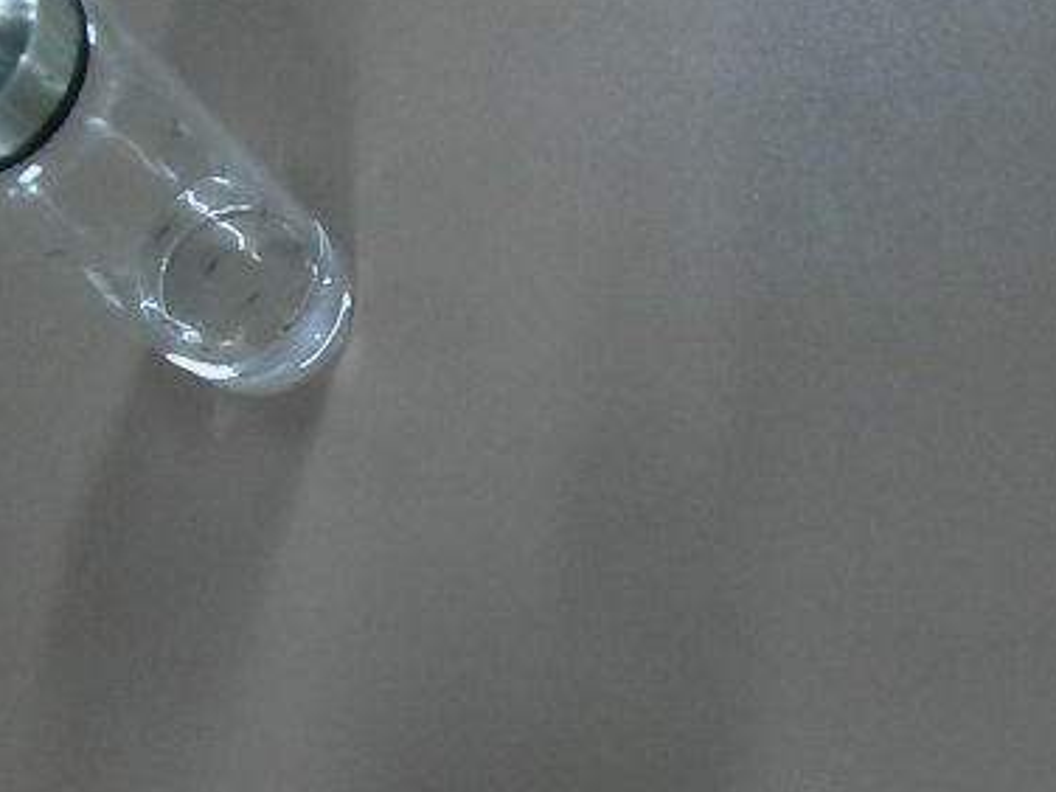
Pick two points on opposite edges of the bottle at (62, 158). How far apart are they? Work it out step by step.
Actual size ≈ 5.1 cm
Edges: (3, 235), (147, 48)
Apparent size = sqrt((147 - 3)^2 + (235 - 48)^2) = 236 px
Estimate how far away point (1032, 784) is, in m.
0.376
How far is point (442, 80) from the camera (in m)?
0.416
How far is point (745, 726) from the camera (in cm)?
38.2
